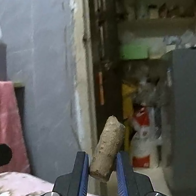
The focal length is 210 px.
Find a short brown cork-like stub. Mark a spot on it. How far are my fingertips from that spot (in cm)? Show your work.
Where the fingertips would meet: pixel (100, 161), depth: about 12.9 cm
Short brown cork-like stub: pixel (107, 147), depth: about 12.3 cm
Forward = object depth - fingertip depth = 12.3 - 12.9 = -0.6 cm
Right of the fingertips: about 0.4 cm
Down from the fingertips: about -1.0 cm
Straight-line distance = sqrt(forward^2 + right^2 + down^2) = sqrt((-0.6)^2 + 0.4^2 + (-1.0)^2) = 1.2 cm
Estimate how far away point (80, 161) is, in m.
0.11
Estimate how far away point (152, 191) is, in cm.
8.7
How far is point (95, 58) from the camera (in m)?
0.81
